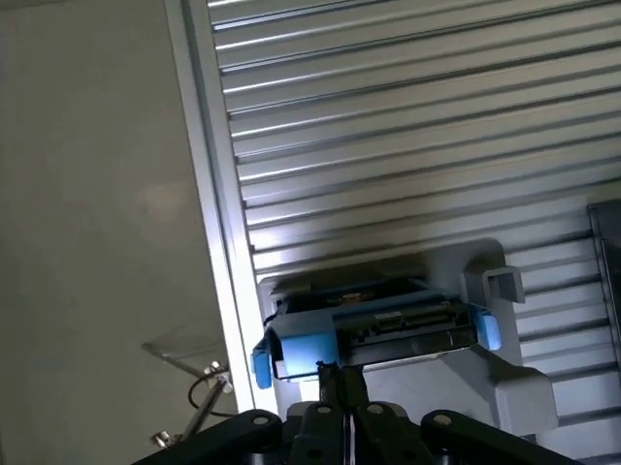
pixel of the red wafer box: Red wafer box not found
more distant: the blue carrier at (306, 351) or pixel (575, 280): pixel (575, 280)
